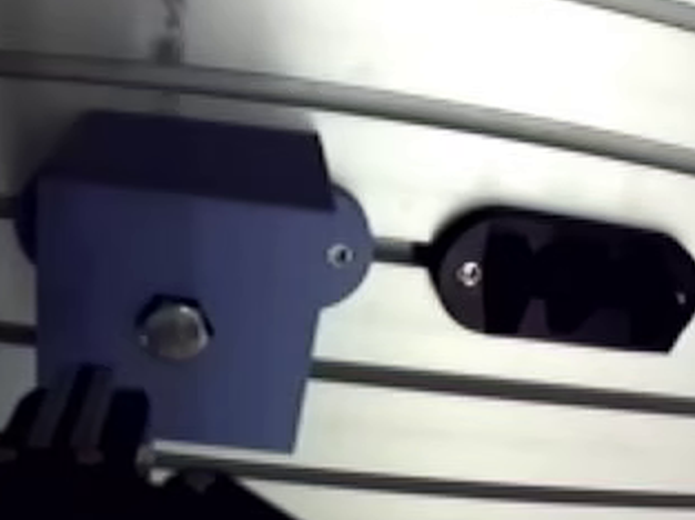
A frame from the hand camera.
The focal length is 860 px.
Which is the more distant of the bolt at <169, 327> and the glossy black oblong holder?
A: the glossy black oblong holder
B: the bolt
A
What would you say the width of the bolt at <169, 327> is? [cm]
1.8 cm
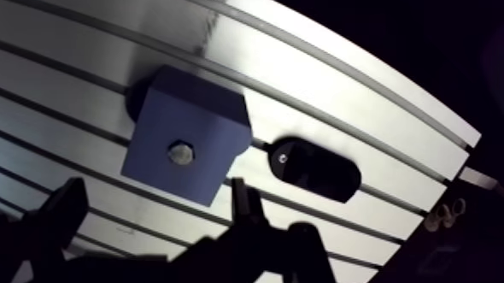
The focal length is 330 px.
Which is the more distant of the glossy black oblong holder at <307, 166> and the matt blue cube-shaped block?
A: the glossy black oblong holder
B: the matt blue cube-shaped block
A
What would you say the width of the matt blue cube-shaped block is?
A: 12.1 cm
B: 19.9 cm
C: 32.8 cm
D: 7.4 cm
D
